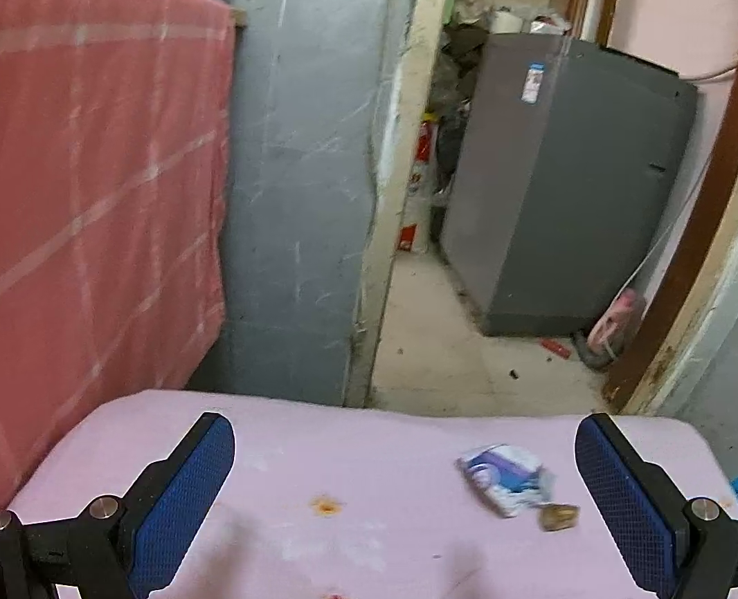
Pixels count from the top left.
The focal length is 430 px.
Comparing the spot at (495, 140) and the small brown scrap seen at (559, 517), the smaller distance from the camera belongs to the small brown scrap seen at (559, 517).
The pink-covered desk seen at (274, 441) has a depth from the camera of 8.6 in.
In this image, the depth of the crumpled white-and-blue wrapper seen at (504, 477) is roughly 8.0 in.
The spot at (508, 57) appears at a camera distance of 39.3 in.
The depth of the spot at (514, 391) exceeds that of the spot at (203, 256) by 22.4 in.
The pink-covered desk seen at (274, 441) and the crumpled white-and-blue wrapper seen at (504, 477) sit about 4.9 in from each other.
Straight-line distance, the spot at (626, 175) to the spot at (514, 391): 25.4 in.
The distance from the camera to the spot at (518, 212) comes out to 39.0 in.
